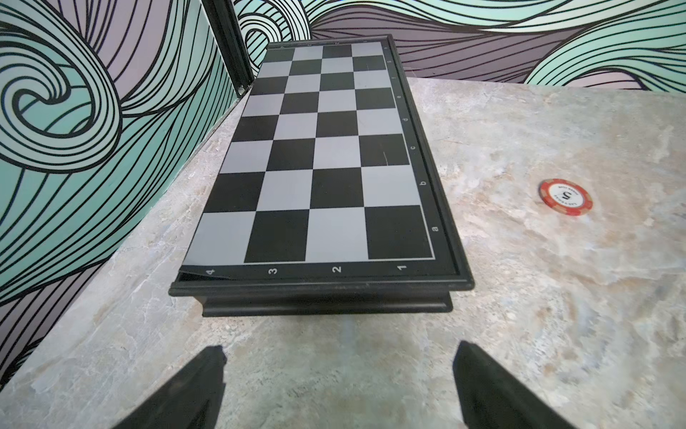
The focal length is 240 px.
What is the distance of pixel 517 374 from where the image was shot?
0.467 feet

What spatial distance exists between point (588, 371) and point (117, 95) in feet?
1.433

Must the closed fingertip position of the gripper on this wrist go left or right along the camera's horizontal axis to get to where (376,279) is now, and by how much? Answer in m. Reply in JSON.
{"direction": "right", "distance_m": 0.021}

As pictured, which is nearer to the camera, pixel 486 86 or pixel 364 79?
pixel 364 79

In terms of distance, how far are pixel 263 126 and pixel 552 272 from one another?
262 millimetres

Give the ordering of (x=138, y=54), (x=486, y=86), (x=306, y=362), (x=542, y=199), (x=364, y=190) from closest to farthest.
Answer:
1. (x=306, y=362)
2. (x=364, y=190)
3. (x=542, y=199)
4. (x=138, y=54)
5. (x=486, y=86)

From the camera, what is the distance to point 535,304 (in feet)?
0.536

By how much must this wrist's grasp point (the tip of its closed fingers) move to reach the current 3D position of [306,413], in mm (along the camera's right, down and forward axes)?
(-19, 56, 43)

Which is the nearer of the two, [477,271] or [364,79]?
[477,271]

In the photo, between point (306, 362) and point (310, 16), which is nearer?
point (306, 362)

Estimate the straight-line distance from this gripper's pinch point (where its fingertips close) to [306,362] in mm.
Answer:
71

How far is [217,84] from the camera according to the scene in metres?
0.372

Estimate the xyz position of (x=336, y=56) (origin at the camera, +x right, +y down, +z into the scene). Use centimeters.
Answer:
(-0.3, -19.1, 30.6)

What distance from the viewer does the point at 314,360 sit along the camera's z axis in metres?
0.153

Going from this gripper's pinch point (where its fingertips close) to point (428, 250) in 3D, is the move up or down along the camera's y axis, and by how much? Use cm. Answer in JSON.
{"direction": "up", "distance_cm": 3.1}

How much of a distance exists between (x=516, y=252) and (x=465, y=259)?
2.97 inches

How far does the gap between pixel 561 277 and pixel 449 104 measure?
22.2cm

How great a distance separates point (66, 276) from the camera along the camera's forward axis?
223 millimetres

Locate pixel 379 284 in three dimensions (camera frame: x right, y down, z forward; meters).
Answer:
(0.023, 0.037, 0.139)

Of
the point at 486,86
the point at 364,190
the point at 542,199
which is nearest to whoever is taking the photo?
the point at 364,190

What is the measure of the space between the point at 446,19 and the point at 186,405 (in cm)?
42.8

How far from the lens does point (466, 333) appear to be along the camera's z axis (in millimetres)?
156

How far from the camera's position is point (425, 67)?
0.357 meters

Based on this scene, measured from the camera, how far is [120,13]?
0.778ft

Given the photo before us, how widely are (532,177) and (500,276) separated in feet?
0.370

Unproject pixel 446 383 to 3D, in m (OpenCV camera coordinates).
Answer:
(0.064, 0.092, 0.142)

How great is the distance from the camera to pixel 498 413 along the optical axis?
0.228 feet
